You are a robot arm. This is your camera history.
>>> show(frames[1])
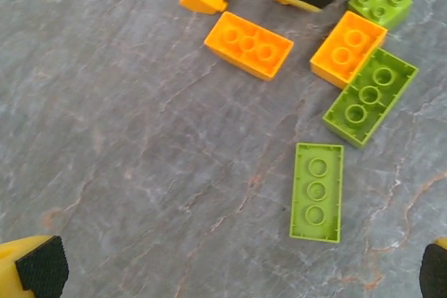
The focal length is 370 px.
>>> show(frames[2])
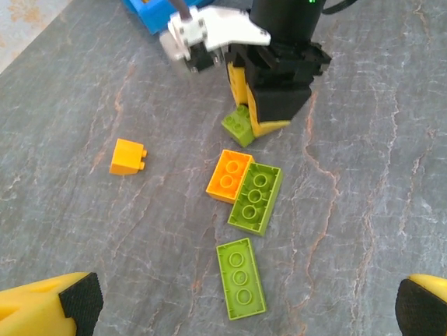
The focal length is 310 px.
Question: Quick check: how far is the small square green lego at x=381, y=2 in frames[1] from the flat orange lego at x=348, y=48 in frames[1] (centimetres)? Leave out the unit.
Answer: 4.3

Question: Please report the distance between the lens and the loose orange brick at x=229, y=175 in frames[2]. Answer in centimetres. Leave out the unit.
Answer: 30.0

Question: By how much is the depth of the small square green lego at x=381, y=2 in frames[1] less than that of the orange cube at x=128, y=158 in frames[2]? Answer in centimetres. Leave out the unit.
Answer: 7.6

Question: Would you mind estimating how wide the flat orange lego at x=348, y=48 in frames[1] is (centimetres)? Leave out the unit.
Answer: 3.1

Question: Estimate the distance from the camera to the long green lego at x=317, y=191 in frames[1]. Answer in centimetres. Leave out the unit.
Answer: 24.8

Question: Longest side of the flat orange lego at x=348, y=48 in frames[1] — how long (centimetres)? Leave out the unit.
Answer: 5.1

